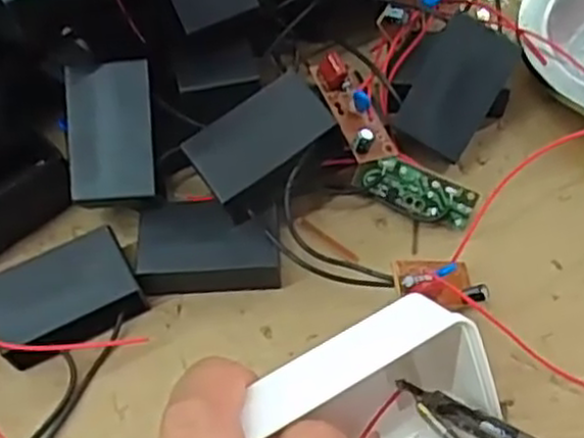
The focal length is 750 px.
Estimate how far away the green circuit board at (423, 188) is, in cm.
27.4
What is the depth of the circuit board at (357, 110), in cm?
27.1
